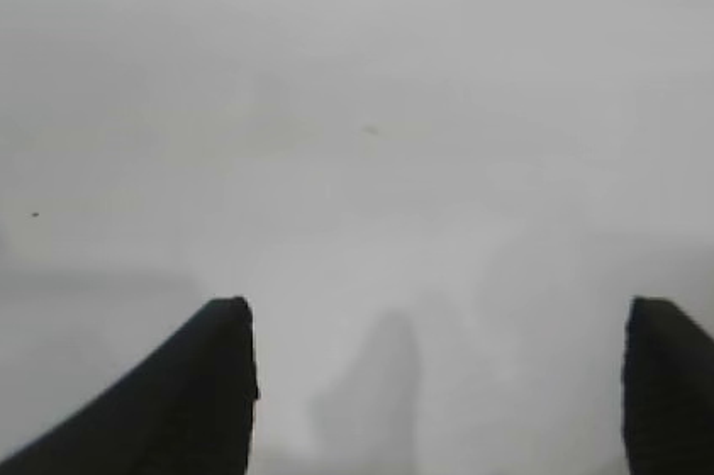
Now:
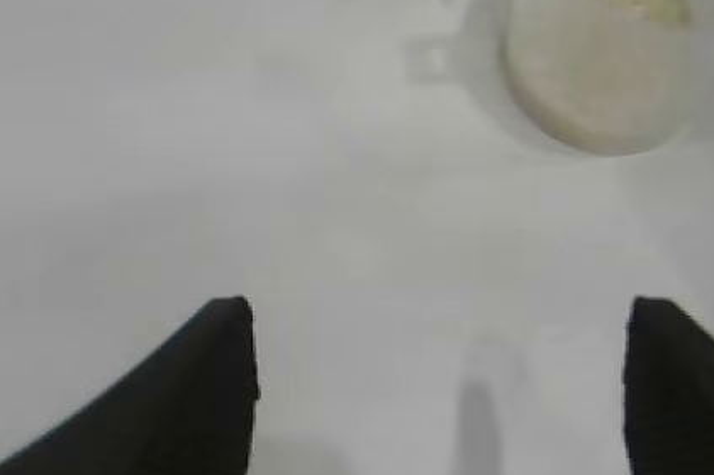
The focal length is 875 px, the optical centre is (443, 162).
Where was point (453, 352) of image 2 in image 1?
out of view
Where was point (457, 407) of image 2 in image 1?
out of view
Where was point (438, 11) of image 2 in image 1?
out of view
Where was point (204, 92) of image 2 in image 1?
out of view
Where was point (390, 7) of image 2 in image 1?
out of view
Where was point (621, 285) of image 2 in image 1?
out of view
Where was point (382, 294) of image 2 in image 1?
out of view
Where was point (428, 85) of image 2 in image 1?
out of view
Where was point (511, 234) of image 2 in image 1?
out of view
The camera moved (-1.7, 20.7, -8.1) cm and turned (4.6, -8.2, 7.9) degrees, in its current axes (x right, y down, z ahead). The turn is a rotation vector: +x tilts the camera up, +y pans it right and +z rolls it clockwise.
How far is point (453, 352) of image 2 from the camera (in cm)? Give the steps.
In image 1: out of view, so can't triangulate
Depth ≈ 22.5 cm
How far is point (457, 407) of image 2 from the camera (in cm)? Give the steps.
In image 1: out of view, so can't triangulate
Depth ≈ 21.9 cm
